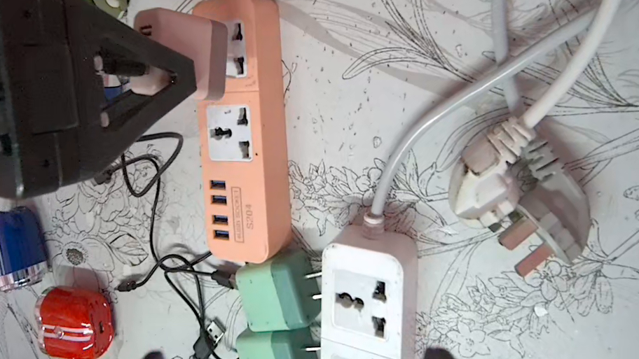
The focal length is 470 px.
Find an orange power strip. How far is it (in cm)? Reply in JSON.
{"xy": [243, 126], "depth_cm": 30.0}
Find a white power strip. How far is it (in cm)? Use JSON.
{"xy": [369, 292], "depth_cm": 26.6}
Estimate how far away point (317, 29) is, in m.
0.303
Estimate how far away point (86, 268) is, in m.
0.429
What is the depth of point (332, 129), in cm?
30.3
